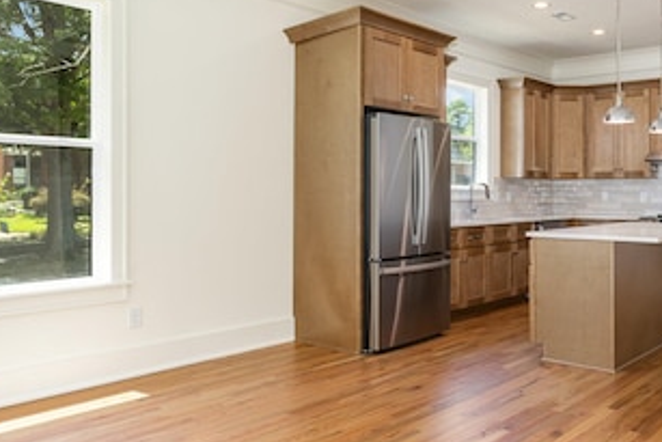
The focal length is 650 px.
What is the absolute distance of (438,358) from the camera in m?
4.54

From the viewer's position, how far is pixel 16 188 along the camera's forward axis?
4.12 m

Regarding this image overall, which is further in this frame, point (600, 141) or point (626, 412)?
point (600, 141)

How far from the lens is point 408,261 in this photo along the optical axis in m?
4.91

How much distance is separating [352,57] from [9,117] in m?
2.13

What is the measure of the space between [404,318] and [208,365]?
1.40 meters

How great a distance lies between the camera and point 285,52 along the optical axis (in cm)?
510

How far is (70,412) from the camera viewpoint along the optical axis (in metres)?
3.79

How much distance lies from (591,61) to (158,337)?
589cm

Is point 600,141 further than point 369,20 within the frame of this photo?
Yes

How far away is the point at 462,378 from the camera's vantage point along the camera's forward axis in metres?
4.04

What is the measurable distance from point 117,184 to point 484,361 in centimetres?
264

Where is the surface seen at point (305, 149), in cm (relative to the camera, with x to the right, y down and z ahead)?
(-17, -55, 510)

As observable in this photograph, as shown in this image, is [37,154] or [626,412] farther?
[37,154]

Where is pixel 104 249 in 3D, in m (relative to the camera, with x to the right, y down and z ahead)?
(-1.36, 0.16, 4.39)

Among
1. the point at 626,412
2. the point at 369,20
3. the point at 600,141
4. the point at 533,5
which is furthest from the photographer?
the point at 600,141

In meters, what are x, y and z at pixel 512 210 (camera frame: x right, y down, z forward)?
(2.13, -0.12, 7.34)

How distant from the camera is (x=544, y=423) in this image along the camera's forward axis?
317cm

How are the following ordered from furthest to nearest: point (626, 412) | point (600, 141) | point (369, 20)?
point (600, 141) → point (369, 20) → point (626, 412)

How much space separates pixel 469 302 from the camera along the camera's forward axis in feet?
19.7

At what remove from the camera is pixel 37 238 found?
423 centimetres

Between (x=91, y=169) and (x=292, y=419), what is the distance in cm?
206

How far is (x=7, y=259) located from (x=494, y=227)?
406 centimetres
